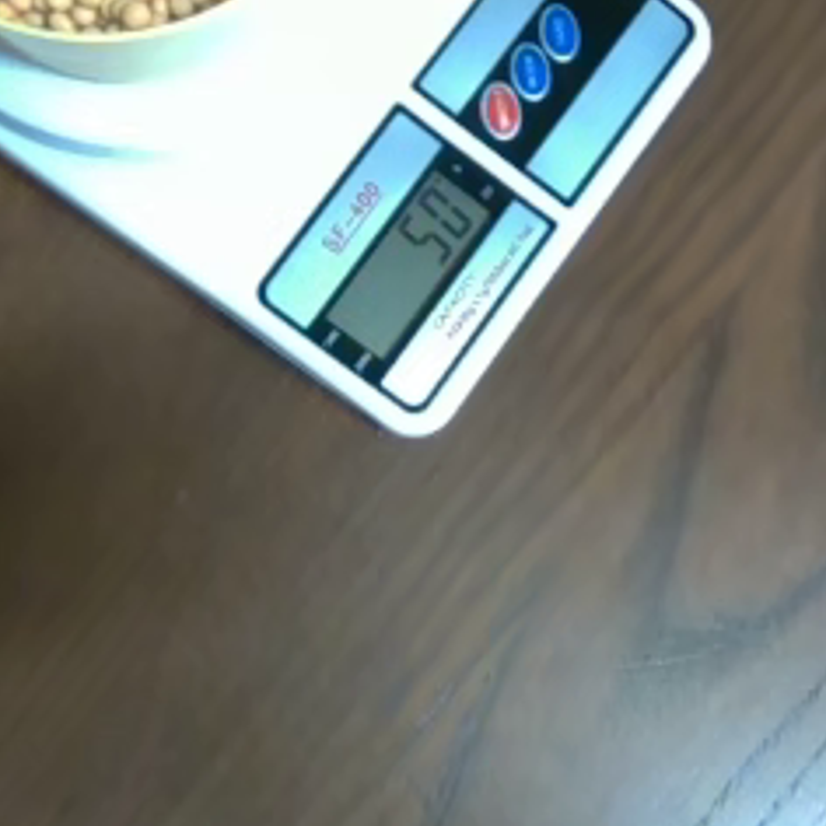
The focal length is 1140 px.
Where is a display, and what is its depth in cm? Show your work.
Location: (435, 232)
Endpoints: (355, 341), (464, 191)
Span in the image = √((464 − 355)² + (341 − 191)²) = 185 px
Real span ≈ 5.2 cm
Distance from the camera = focal length × real span ÷ span in the image = 1140 × 5.2 ÷ 185 = 32.0 cm
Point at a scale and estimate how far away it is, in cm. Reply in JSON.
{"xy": [358, 173], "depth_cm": 31.0}
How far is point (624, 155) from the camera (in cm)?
32.1
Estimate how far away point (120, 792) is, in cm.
30.9
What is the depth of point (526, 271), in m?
0.315
